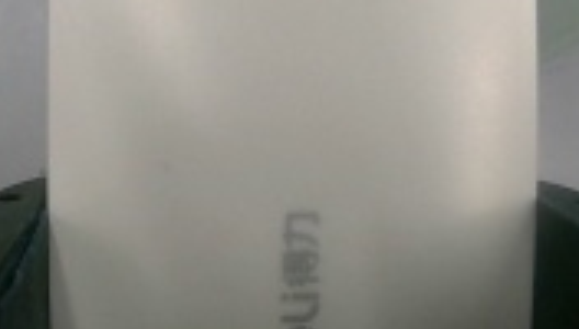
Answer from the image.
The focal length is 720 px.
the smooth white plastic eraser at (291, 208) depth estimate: 8.5 centimeters.
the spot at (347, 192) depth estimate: 8.6 centimeters.
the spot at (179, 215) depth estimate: 8.4 centimeters.
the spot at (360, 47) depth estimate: 8.7 centimeters.
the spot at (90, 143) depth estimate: 8.4 centimeters.
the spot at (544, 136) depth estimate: 21.5 centimeters.
